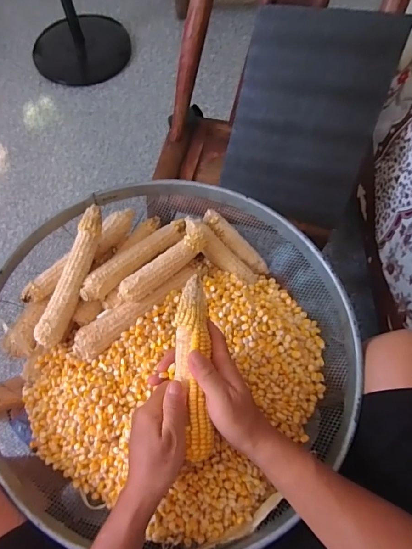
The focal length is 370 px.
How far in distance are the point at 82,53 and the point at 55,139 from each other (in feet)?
1.362

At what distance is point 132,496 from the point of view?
0.353 meters

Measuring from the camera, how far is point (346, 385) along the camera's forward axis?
1.660 ft

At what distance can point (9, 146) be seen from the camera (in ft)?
3.838

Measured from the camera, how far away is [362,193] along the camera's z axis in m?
0.939

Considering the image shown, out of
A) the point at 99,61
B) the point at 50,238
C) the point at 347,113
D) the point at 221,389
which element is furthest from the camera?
the point at 99,61

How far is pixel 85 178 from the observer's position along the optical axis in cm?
115.1

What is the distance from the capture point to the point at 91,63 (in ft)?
4.578

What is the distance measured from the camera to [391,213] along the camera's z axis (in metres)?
0.790

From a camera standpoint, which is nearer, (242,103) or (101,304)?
(101,304)

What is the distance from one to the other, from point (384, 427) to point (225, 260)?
0.294 m

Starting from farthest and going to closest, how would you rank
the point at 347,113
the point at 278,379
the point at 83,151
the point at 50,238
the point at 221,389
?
the point at 83,151 → the point at 50,238 → the point at 347,113 → the point at 278,379 → the point at 221,389

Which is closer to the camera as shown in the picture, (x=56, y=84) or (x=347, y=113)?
(x=347, y=113)

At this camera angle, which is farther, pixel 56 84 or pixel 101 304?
pixel 56 84

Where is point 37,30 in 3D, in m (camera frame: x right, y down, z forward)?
(-0.671, -0.953, 1.419)

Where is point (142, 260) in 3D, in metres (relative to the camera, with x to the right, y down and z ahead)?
(-0.099, -0.019, 0.541)

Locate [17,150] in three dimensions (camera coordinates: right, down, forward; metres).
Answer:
(-0.630, -0.406, 1.162)

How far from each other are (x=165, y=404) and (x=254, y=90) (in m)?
0.605

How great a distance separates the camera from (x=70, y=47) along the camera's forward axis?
1423mm

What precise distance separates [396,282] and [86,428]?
25.13 inches

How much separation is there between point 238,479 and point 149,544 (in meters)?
0.130

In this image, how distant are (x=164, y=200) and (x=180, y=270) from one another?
10.33 inches

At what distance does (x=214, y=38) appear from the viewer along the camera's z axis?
4.634 feet
